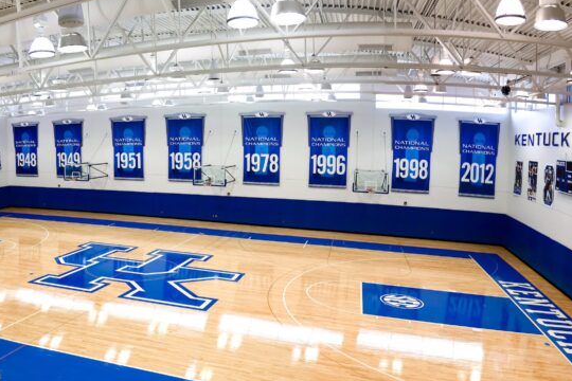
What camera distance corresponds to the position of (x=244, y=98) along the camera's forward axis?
2293 centimetres

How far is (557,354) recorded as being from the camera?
37.9ft

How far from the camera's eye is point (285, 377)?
9.99m

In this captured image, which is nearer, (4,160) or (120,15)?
(120,15)

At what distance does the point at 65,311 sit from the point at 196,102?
1367cm

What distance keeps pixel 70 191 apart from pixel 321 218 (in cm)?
1393

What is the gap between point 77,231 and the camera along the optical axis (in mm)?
24168

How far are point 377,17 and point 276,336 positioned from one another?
7797 mm

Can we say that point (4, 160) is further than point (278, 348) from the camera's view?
Yes

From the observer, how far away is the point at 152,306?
1387 centimetres

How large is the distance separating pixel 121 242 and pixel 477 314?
548 inches

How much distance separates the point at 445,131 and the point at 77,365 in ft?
57.7

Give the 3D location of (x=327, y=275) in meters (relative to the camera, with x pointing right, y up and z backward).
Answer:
(1.31, -2.74, -17.38)

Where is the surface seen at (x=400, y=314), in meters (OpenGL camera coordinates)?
(2.90, -3.17, -13.81)

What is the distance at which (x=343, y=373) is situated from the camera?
10263 millimetres

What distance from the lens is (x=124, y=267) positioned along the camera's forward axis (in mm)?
17931

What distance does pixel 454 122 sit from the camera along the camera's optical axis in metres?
23.0

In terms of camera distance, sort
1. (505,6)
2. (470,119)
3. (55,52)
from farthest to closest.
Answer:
1. (470,119)
2. (55,52)
3. (505,6)

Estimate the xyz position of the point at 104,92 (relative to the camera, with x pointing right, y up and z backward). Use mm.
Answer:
(-7157, 3775, -22063)

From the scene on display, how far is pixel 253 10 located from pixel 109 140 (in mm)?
22825

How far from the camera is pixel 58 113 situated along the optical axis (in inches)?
1153

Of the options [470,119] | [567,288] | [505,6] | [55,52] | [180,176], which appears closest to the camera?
[505,6]
